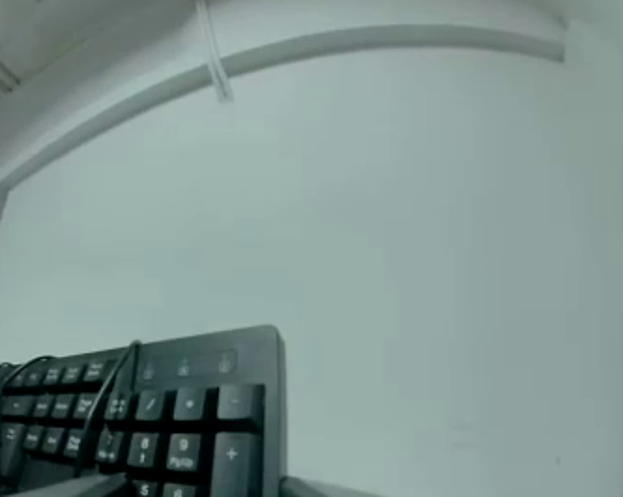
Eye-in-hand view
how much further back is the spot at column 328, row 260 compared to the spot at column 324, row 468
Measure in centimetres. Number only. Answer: 18.1
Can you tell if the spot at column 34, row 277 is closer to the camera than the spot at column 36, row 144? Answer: Yes.
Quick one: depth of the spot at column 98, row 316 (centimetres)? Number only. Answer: 51.4
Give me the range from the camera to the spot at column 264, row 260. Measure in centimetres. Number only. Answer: 56.1
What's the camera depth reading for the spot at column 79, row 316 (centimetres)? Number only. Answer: 51.6
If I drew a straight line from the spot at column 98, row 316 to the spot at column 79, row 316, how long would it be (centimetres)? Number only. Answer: 6.7
